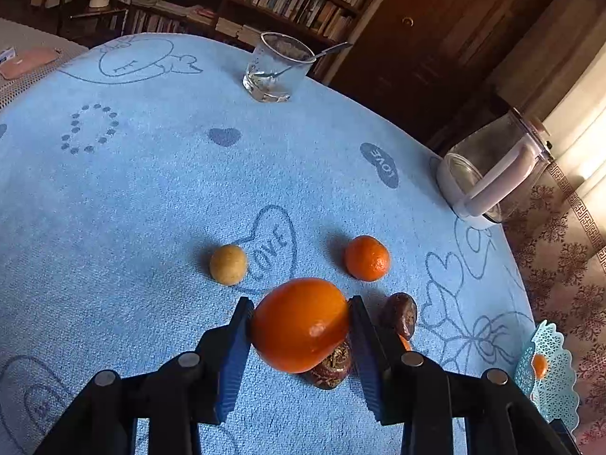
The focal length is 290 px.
Query: How much jaw opening does the orange @ x=299, y=322 require in centimetres? No need to be exact.
Result: 4
Query: What is the direct line distance between the orange @ x=299, y=322 and the small yellowish round fruit @ x=228, y=264 in centimetres? No need to be exact.
Result: 9
Query: Checking: how far is the small yellowish round fruit @ x=228, y=264 from my camera right now in centimetres? No need to be exact.
Result: 18
